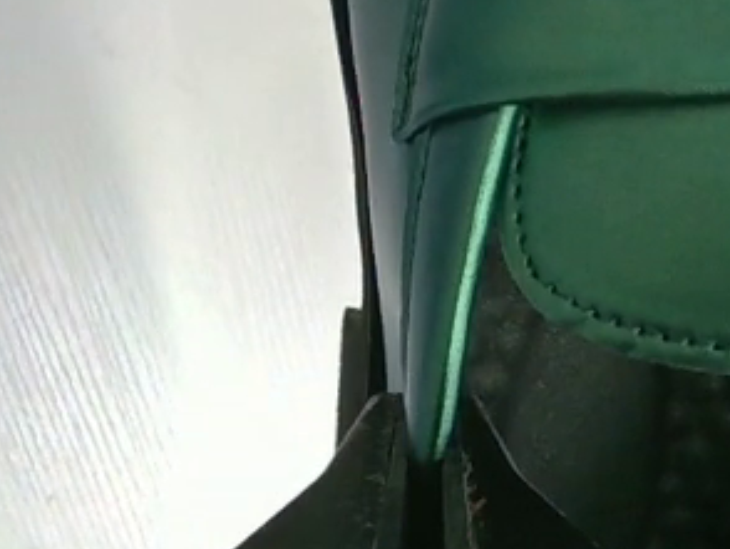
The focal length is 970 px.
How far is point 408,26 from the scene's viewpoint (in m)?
0.122

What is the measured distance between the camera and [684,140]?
0.101m

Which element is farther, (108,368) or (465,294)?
(108,368)

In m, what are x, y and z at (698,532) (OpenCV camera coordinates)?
(0.065, 0.050, 0.184)

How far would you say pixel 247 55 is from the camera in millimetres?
400

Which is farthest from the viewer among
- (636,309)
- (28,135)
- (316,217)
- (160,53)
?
(316,217)

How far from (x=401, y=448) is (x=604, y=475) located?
83mm

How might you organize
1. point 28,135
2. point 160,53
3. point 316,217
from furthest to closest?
point 316,217 > point 160,53 > point 28,135

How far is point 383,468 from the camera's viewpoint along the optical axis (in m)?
0.110

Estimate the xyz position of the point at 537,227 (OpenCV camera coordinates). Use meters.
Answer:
(0.019, -0.005, 0.106)

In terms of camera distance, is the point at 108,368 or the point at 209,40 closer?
the point at 108,368

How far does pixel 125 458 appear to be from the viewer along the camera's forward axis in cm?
35.1

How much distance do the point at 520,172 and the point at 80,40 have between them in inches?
11.14

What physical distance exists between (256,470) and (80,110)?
0.500 ft

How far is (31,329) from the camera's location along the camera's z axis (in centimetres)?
33.3

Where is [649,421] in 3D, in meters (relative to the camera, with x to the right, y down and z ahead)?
(0.055, 0.029, 0.185)

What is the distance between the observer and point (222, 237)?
1.266 ft

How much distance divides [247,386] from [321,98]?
13.0 centimetres

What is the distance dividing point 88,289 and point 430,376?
256 mm

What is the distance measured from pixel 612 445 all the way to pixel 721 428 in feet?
0.070

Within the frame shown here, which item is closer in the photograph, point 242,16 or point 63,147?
point 63,147

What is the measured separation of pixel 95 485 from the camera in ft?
1.126

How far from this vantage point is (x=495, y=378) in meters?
0.179
